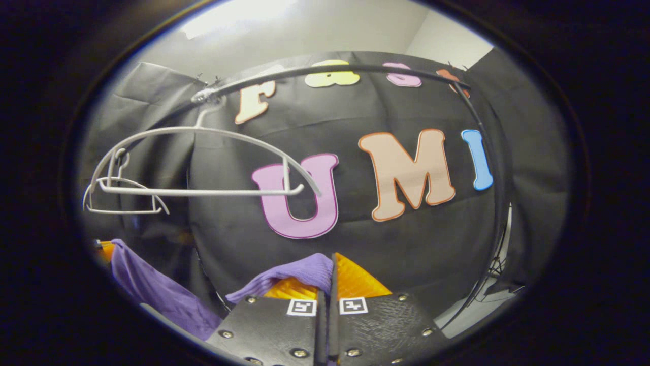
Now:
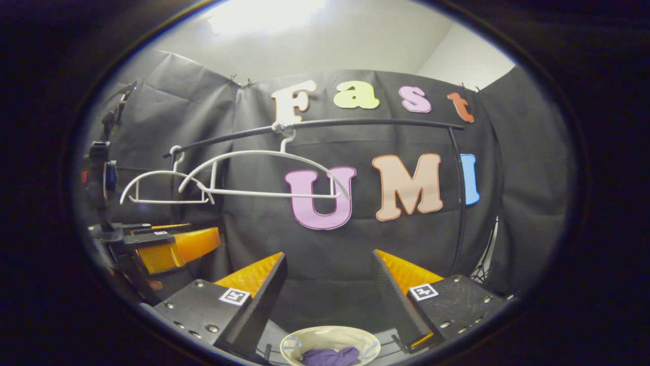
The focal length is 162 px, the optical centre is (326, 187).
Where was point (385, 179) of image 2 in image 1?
[378, 164]
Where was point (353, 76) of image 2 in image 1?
[327, 57]
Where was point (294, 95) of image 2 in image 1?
[260, 82]
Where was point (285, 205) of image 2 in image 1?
[255, 210]
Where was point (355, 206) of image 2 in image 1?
[343, 204]
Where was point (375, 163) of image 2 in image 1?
[362, 144]
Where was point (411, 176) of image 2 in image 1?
[412, 157]
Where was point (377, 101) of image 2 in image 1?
[356, 77]
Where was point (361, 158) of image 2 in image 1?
[343, 141]
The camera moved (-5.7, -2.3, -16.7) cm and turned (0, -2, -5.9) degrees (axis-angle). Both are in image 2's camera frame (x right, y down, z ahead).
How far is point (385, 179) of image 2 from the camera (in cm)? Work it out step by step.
In image 1: (378, 164)
Lens distortion: small
Without the rotation = (378, 164) rotated by (0, 2, 5.9) degrees = (386, 170)
Parallax in y = 170 - 179 = -9 px, too small to triangulate
Depth by eye: about 62.4 cm
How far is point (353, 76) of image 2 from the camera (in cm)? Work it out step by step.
In image 1: (327, 57)
Lens distortion: too large to triangulate
Depth by eye: about 77.5 cm
